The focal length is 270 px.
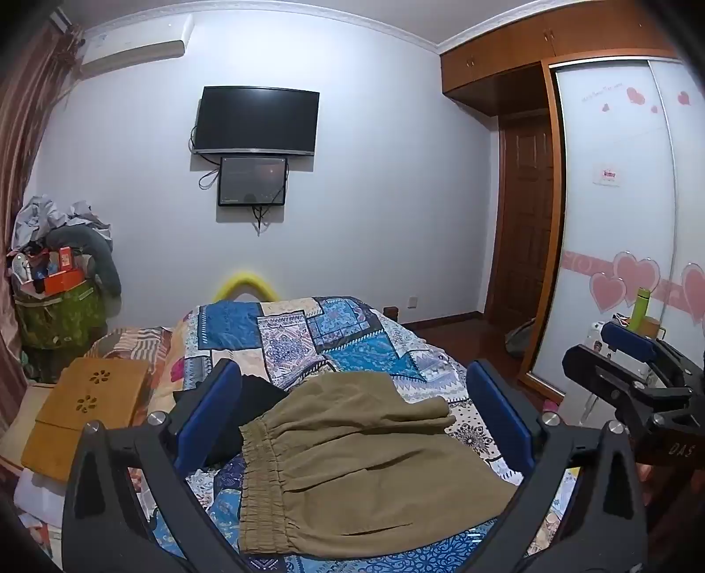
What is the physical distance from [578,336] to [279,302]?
1.510 m

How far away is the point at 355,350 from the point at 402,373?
0.658 feet

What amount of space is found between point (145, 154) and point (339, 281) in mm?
1546

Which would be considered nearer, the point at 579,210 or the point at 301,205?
the point at 579,210

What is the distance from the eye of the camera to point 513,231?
208.9 cm

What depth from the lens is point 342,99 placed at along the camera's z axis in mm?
1503

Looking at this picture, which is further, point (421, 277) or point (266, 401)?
point (421, 277)

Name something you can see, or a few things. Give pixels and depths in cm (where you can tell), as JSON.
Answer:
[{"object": "black garment", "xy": [251, 406], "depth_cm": 55.2}, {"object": "patchwork bedspread", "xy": [309, 335], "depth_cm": 87.7}, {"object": "cluttered green basket", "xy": [62, 309]}, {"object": "TV", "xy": [256, 119], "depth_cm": 127.0}, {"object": "wooden lap tray", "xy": [88, 406]}]

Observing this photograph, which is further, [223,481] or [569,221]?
[569,221]

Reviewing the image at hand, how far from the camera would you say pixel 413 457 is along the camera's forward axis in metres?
0.325

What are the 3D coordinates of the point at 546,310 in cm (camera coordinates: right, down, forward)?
(108.8, 14.5, 124.8)

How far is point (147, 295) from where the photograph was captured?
4.341ft

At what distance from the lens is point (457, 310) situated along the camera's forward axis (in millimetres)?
2426

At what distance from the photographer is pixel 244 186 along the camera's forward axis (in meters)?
1.368

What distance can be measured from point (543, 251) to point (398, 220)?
1247mm

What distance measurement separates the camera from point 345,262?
71.99 inches

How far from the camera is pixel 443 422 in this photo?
43.6 cm

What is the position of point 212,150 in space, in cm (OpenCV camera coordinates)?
(-79.0, -74.3, 122.7)
